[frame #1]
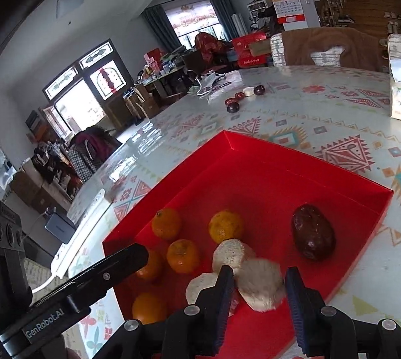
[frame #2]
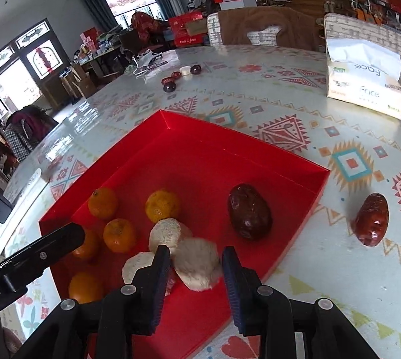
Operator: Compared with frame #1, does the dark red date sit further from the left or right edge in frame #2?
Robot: right
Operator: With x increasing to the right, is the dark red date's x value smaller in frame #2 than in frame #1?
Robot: yes
